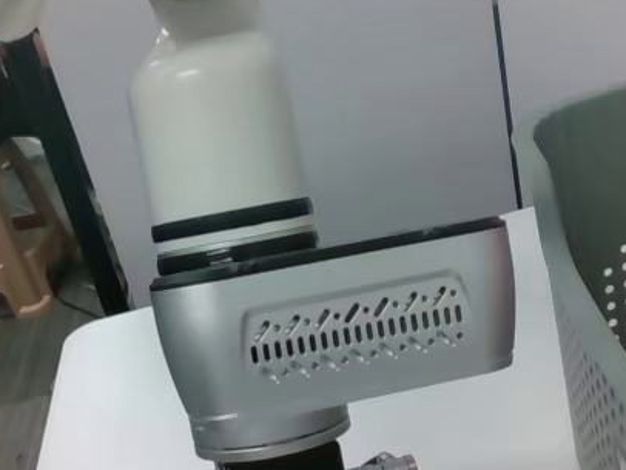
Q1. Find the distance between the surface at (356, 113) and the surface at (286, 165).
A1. I'd say 20.4 inches.

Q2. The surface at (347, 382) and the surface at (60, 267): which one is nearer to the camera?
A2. I'd say the surface at (347, 382).

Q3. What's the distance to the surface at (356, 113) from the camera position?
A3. It's roughly 33.6 inches from the lens.

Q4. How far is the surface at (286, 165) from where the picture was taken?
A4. 13.5 inches from the camera.

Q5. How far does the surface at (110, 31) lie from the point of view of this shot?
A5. Estimated at 30.7 inches.

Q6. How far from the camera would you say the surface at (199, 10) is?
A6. Close to 13.4 inches.

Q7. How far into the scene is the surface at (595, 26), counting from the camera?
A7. Roughly 33.0 inches from the viewpoint.

